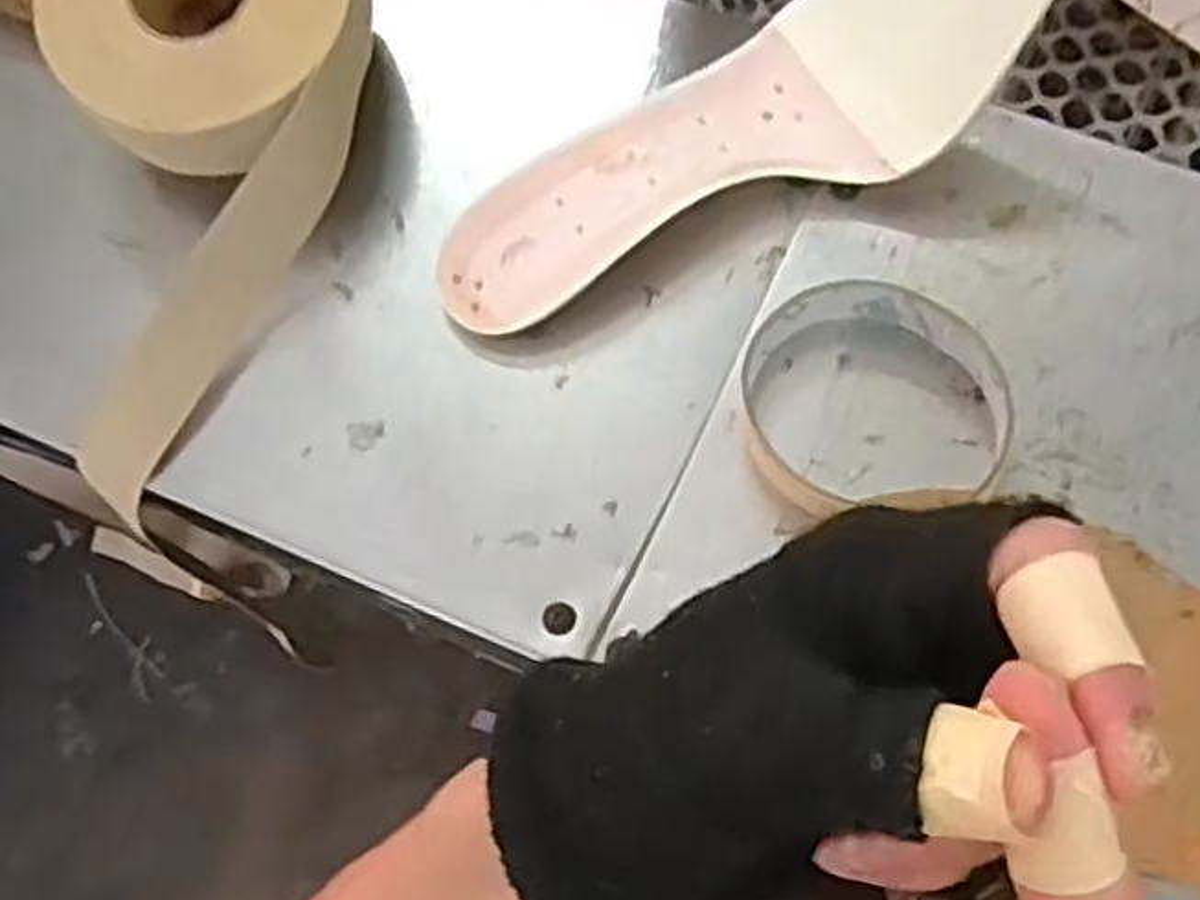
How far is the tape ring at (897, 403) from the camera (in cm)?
37.1
